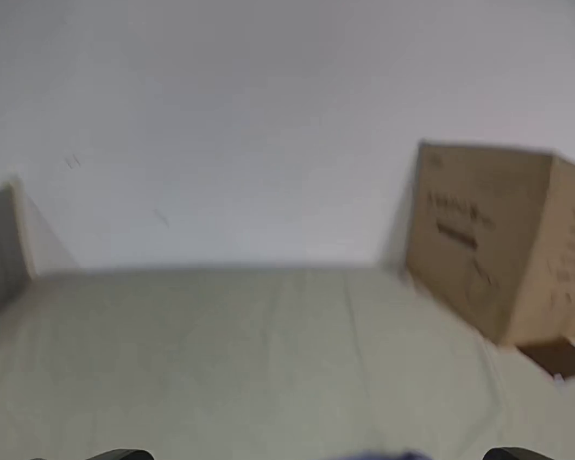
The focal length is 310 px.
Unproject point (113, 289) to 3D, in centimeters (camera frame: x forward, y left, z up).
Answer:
(85.8, 54.7, -15.5)

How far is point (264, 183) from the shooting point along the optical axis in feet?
3.48

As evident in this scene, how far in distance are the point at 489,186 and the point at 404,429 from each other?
2.213 feet

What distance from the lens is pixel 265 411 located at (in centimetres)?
42.7

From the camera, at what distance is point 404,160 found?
1.10 metres

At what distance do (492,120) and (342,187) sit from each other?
2.409 feet

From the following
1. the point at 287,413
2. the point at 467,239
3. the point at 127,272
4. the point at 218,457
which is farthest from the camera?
the point at 127,272

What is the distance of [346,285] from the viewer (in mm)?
946

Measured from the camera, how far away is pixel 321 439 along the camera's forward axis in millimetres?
372

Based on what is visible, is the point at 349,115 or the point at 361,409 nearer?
the point at 361,409

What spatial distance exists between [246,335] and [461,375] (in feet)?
1.56

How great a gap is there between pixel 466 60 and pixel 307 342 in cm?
122.6

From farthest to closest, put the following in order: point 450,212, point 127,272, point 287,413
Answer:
point 127,272 > point 450,212 > point 287,413

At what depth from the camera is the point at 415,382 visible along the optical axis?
19.56 inches

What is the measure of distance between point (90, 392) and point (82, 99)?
0.96 meters

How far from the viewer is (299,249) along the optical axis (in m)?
1.13

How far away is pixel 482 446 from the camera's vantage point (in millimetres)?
330

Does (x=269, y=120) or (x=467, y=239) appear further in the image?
(x=269, y=120)

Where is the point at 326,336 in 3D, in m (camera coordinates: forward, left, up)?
(0.651, -0.085, -0.235)

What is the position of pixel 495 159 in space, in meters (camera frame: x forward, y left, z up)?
(0.704, -0.546, 0.221)

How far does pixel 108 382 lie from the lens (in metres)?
0.46

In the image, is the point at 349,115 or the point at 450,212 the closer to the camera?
the point at 450,212

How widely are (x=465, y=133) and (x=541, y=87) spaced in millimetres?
558
